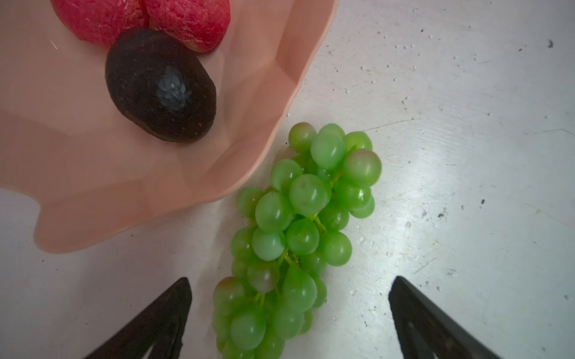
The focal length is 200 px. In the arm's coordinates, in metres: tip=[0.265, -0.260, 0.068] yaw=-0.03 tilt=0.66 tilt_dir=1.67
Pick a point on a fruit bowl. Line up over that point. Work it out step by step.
Fruit bowl: pixel (100, 195)
Where the gripper would land: (289, 284)
Error right in the picture ≈ -0.121 m
Error up in the picture ≈ 0.046 m
Picture right, in the arm's axes = (cos(yaw), sin(yaw)) = (cos(-0.03), sin(-0.03)) = (1.000, -0.030)
Picture up, in the arm's axes = (-sin(yaw), cos(yaw)) = (0.030, 1.000)
Move = error right × picture right + error up × picture up = -0.121 × (1.000, -0.030) + 0.046 × (0.030, 1.000) = (-0.120, 0.050) m
New position = tip + move = (0.265, -0.260) + (-0.120, 0.050) = (0.145, -0.210) m
Distance to move = √((-0.120)² + 0.050²) = 0.130 m
Lined up before the move (within 0.02 m)? 0.130 ≥ 0.02, so no
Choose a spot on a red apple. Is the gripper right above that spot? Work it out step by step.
Red apple: pixel (96, 20)
Where the gripper would land: (289, 284)
Error right in the picture ≈ -0.134 m
Error up in the picture ≈ 0.159 m
Picture right, in the arm's axes = (cos(yaw), sin(yaw)) = (cos(-0.03), sin(-0.03)) = (1.000, -0.030)
Picture up, in the arm's axes = (-sin(yaw), cos(yaw)) = (0.030, 1.000)
Move = error right × picture right + error up × picture up = -0.134 × (1.000, -0.030) + 0.159 × (0.030, 1.000) = (-0.129, 0.163) m
New position = tip + move = (0.265, -0.260) + (-0.129, 0.163) = (0.136, -0.097) m
Distance to move = √((-0.129)² + 0.163²) = 0.208 m
Lined up (within 0.02 m)? 0.208 ≥ 0.02, so no
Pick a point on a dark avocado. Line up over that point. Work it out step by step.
Dark avocado: pixel (158, 81)
Where the gripper would land: (289, 284)
Error right in the picture ≈ -0.073 m
Error up in the picture ≈ 0.104 m
Picture right, in the arm's axes = (cos(yaw), sin(yaw)) = (cos(-0.03), sin(-0.03)) = (1.000, -0.030)
Picture up, in the arm's axes = (-sin(yaw), cos(yaw)) = (0.030, 1.000)
Move = error right × picture right + error up × picture up = -0.073 × (1.000, -0.030) + 0.104 × (0.030, 1.000) = (-0.070, 0.106) m
New position = tip + move = (0.265, -0.260) + (-0.070, 0.106) = (0.195, -0.154) m
Distance to move = √((-0.070)² + 0.106²) = 0.127 m
Lined up before the move (within 0.02 m)? 0.127 ≥ 0.02, so no
